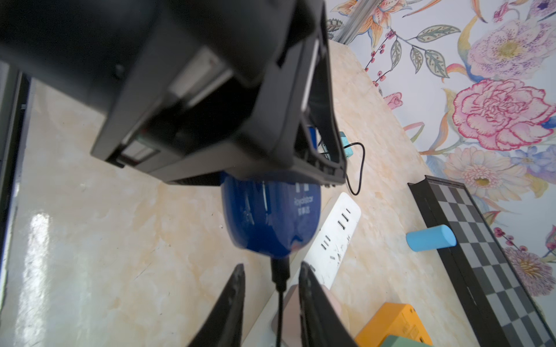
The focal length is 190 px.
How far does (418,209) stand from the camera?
40.1 centimetres

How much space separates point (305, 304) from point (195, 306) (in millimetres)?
133

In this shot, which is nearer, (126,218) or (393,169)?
(126,218)

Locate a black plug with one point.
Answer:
(280,271)

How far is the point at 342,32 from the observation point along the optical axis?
2.267 feet

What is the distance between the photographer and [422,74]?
0.526 metres

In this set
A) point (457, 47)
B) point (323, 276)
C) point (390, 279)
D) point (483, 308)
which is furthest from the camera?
point (457, 47)

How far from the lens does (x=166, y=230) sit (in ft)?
0.613

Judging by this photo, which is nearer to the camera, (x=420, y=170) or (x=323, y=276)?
(x=323, y=276)

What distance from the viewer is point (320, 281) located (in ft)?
0.675

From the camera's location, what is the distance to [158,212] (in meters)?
0.191

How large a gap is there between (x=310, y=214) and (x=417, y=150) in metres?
0.586

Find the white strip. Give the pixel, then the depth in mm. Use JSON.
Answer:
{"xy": [337, 234], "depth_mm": 245}

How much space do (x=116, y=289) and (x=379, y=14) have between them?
2.772 feet

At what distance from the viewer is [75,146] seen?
0.608ft

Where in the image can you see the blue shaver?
(271, 216)

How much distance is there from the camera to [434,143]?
0.519 meters

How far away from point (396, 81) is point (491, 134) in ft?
0.832

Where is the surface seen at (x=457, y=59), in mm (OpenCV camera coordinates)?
(448, -239, 465)

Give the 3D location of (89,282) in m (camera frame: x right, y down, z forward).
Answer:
(-0.140, 0.083, 0.149)

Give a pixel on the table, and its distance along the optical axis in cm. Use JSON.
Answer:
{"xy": [120, 240], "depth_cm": 16.9}
